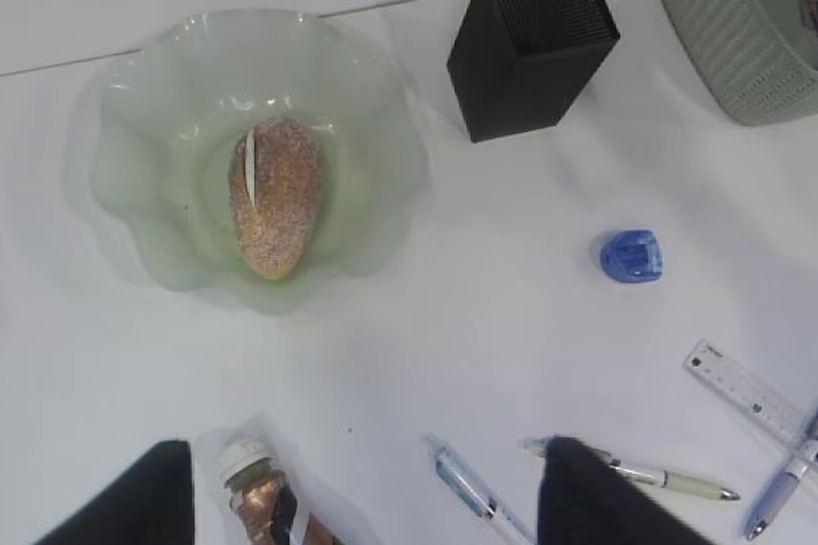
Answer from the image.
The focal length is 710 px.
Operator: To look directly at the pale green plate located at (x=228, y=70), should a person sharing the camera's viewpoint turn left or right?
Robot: Left
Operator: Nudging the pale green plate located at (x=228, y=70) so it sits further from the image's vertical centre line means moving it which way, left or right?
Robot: Left
